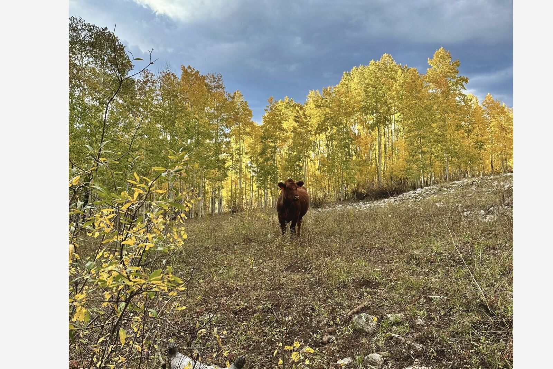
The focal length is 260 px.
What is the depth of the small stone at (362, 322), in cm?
250.2
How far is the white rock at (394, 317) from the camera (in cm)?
251.4
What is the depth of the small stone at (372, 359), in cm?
203.1
